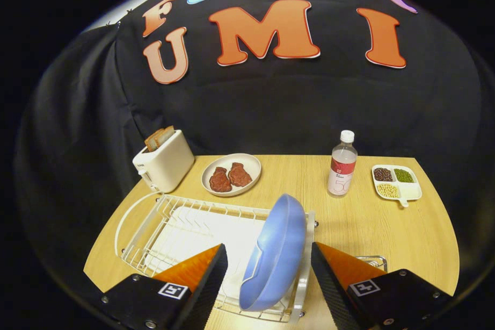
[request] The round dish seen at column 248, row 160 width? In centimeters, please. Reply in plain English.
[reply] Roughly 19.4 centimetres.
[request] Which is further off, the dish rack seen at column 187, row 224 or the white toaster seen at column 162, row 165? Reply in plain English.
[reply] The white toaster is further away.
